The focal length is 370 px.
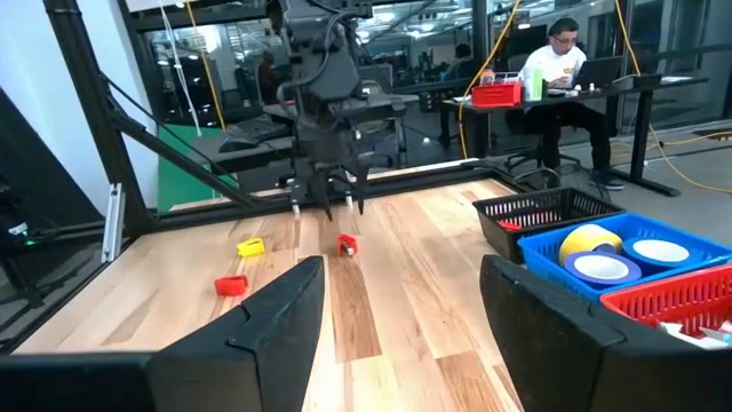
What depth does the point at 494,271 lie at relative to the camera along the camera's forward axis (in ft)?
0.31

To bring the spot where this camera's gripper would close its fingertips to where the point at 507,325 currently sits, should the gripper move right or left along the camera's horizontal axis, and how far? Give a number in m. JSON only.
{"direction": "right", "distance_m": 0.022}

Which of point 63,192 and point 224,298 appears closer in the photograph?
point 224,298

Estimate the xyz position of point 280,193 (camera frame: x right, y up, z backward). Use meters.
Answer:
(-0.194, 0.030, -0.782)

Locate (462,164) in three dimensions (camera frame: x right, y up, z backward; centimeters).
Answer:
(20.5, 10.0, -84.5)

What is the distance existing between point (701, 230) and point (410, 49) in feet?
8.69

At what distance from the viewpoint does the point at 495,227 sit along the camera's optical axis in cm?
46.5

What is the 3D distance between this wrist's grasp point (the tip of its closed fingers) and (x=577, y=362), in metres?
0.05

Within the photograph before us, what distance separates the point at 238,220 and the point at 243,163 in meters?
0.43

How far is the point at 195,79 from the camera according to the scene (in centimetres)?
302.6

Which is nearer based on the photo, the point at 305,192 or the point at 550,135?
the point at 305,192

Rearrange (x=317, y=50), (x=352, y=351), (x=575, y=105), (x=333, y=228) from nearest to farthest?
(x=352, y=351)
(x=317, y=50)
(x=333, y=228)
(x=575, y=105)

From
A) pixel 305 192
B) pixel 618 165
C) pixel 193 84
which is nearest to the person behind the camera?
pixel 305 192

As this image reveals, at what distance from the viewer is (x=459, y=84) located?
3564 mm

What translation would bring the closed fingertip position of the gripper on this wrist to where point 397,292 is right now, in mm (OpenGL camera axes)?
(18, -81, -326)

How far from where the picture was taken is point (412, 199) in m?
0.73

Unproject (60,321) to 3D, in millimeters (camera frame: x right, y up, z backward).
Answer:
(-395, -142, -461)

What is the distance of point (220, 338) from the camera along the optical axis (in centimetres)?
6.1

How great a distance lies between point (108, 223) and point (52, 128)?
293.9 cm

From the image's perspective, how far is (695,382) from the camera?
4.4 cm

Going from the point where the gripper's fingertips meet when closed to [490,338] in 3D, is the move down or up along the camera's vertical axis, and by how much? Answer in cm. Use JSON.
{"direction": "down", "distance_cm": 10.3}

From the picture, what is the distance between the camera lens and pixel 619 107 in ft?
11.52

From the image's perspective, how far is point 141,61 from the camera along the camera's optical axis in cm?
295.6

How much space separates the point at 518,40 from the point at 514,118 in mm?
1168

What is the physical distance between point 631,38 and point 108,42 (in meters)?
4.51

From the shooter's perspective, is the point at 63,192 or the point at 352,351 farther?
the point at 63,192

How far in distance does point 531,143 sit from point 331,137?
10.959ft
